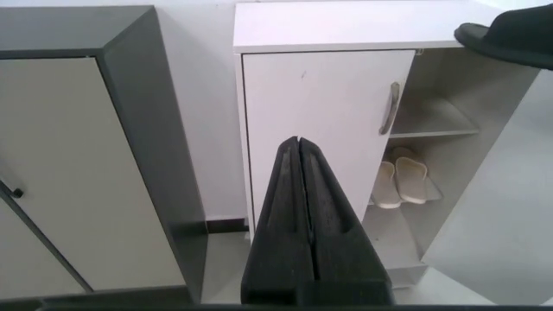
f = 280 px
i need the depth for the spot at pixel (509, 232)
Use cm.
52.2 cm.
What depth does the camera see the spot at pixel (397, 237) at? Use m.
0.743 m.
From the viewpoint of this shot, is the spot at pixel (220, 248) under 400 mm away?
No.
